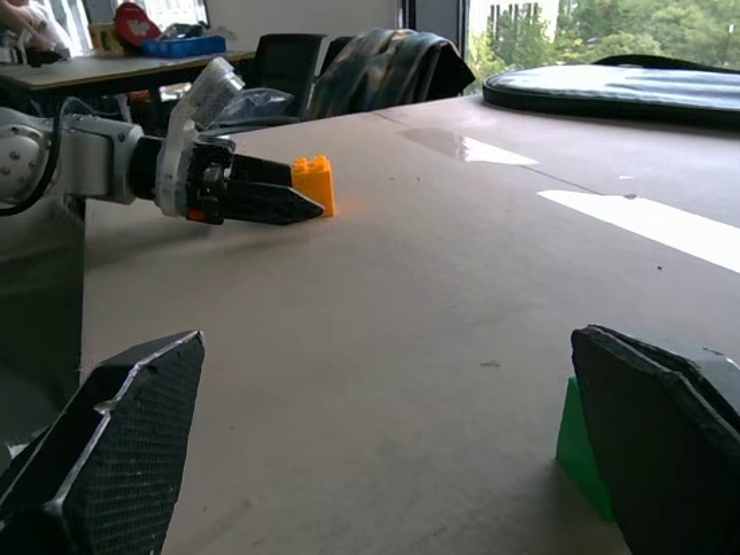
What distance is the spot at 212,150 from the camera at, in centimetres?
The depth is 38.6 cm.

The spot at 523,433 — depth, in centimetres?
21.4 cm or so.

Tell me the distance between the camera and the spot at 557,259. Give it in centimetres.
The camera is 34.0 cm from the spot at 557,259.

